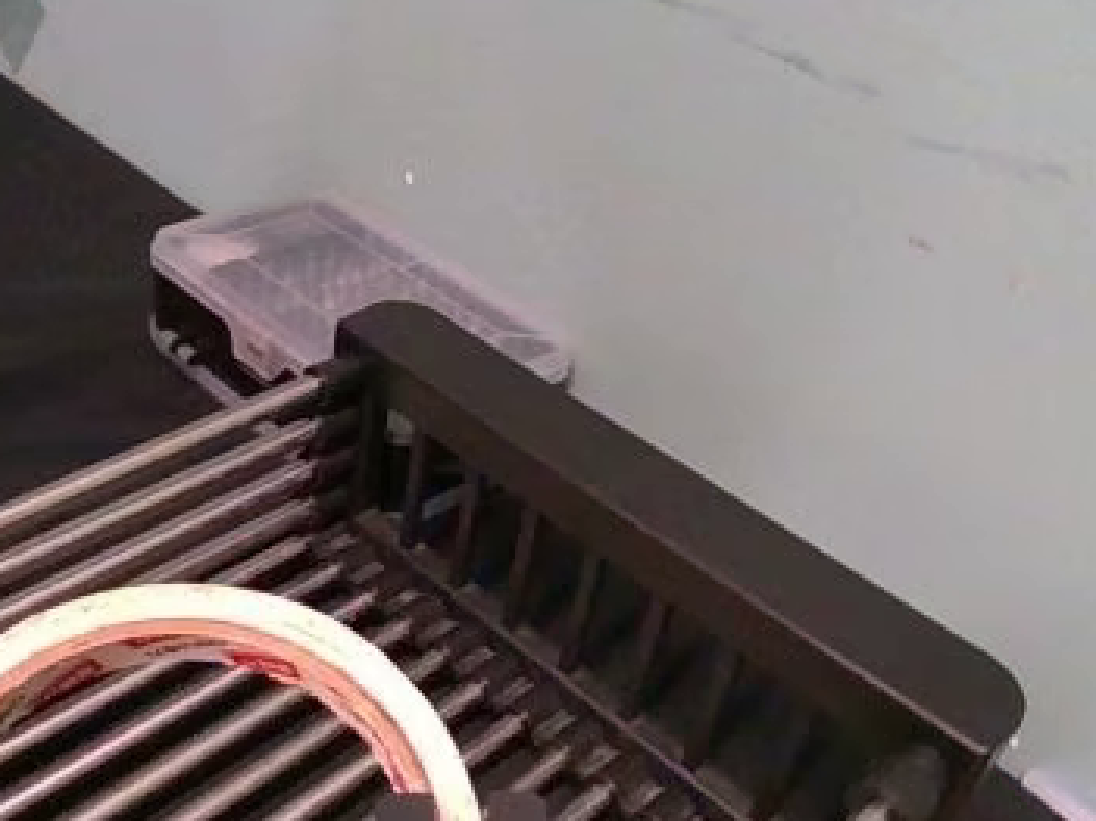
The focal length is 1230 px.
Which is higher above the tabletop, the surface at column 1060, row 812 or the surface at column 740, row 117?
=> The surface at column 740, row 117.
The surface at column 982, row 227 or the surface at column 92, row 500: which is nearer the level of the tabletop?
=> The surface at column 92, row 500.
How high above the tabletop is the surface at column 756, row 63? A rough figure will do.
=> 17 centimetres.
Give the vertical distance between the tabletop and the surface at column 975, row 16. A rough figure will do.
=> 20 centimetres.
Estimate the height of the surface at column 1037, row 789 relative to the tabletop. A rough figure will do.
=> 0 centimetres.
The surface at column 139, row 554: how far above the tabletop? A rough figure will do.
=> 4 centimetres.
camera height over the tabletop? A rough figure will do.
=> 28 centimetres.
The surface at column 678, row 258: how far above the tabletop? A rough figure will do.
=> 10 centimetres.
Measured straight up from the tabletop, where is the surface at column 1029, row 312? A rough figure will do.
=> 14 centimetres.
